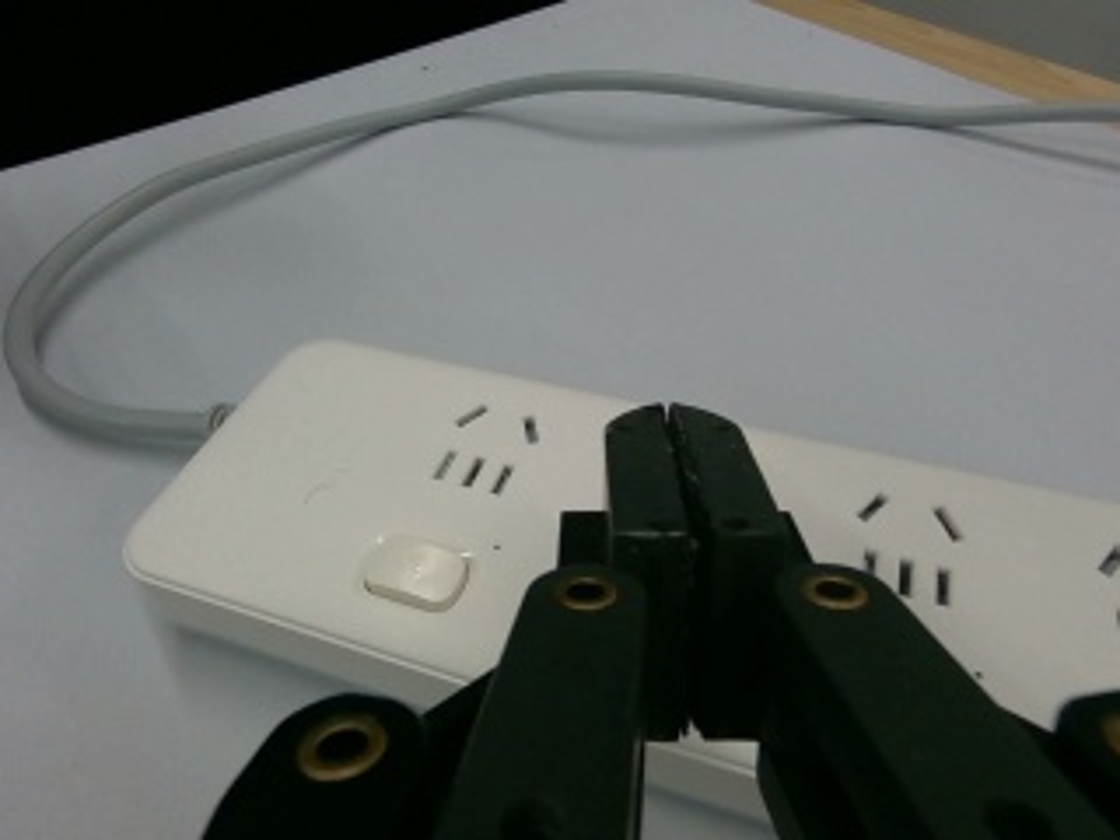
For the white switch located at (418, 572), the width is 0.4 inches.
The object referred to as the white switch located at (418, 572) is roughly 0.7 inches long.
